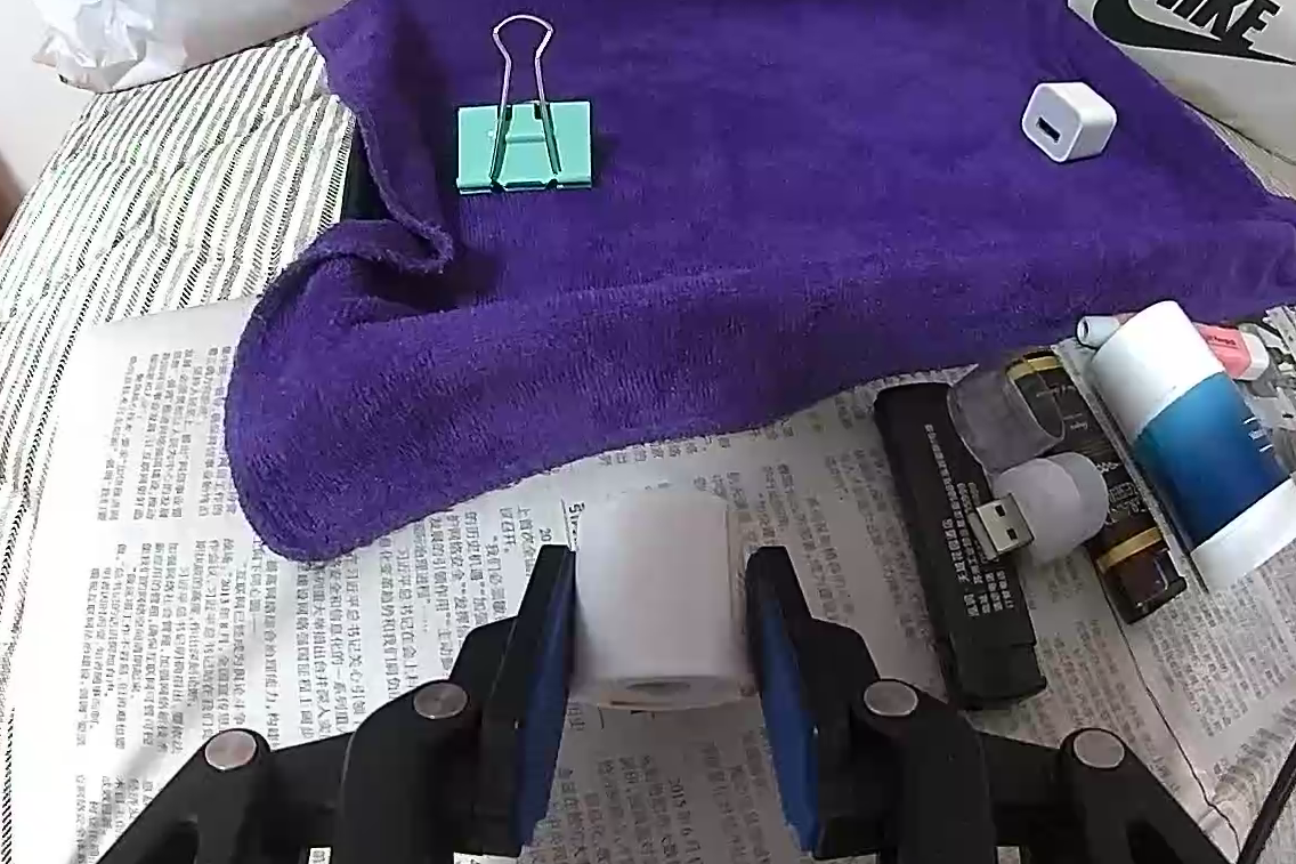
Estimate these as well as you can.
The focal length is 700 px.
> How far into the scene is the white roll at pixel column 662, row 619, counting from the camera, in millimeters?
98mm or so.
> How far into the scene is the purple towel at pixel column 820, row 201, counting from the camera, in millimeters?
210mm or so.
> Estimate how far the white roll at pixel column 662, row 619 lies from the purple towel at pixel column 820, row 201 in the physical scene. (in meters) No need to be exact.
About 0.15m apart.
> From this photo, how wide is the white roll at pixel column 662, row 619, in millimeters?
25mm, roughly.
